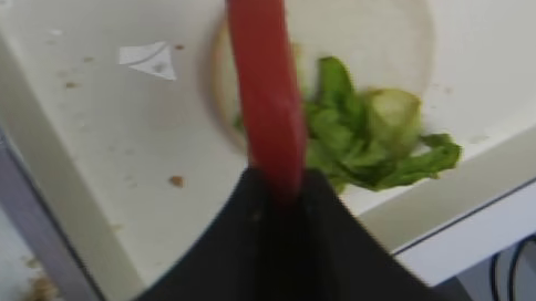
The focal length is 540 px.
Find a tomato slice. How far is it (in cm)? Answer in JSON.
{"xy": [270, 97], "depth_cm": 10.7}
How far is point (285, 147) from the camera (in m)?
0.108
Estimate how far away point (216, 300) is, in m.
0.068
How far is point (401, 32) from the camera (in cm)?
22.4
